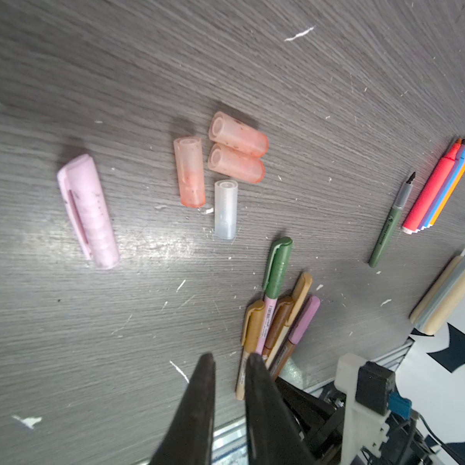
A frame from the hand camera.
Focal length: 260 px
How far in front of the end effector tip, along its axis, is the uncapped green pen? Roughly 22.1 cm
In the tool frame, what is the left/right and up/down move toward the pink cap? Left: 6.8 cm, then up: 3.5 cm
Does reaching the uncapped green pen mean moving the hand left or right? Right
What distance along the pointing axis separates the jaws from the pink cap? Roughly 5.6 cm
